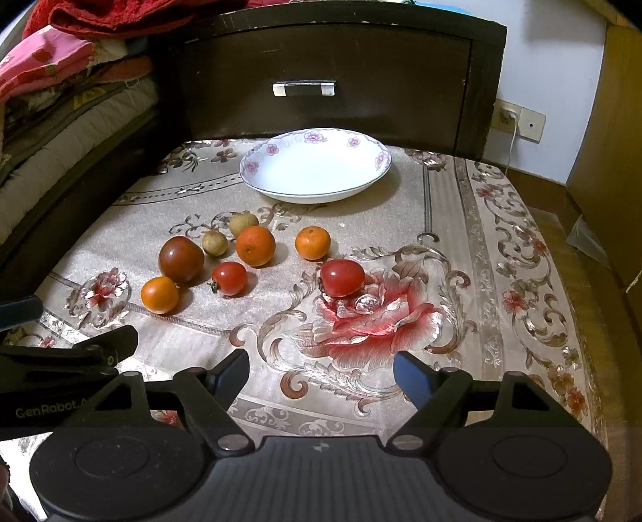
1. depth check: pixel (x=86, y=177) vs pixel (x=244, y=316), which is farther
1: pixel (x=244, y=316) 2: pixel (x=86, y=177)
2: pixel (x=86, y=177)
2. How far away does pixel (x=515, y=158) sit from the point where this was shot?
1: 15 inches 2: 27 inches
2: 27 inches
3. How far is pixel (x=419, y=278) from where the picture was taken?
1: 10 inches 2: 4 inches 3: 2 inches 4: 21 inches
1: 10 inches
4. How much distance lies between pixel (x=515, y=158) and pixel (x=244, y=316), point to point?
1: 59 inches 2: 102 inches 3: 34 inches 4: 176 inches
3: 34 inches
